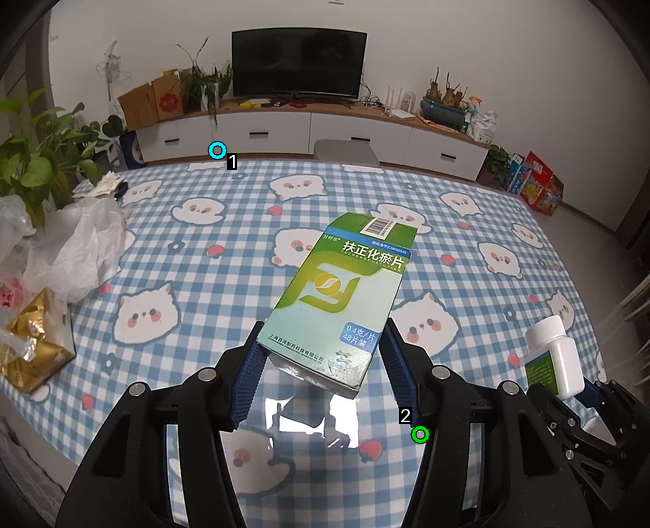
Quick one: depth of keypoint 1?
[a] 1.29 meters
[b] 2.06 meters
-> a
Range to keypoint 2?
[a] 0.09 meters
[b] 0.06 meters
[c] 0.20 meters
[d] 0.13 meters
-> c
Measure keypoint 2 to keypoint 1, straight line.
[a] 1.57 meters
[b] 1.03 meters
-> a
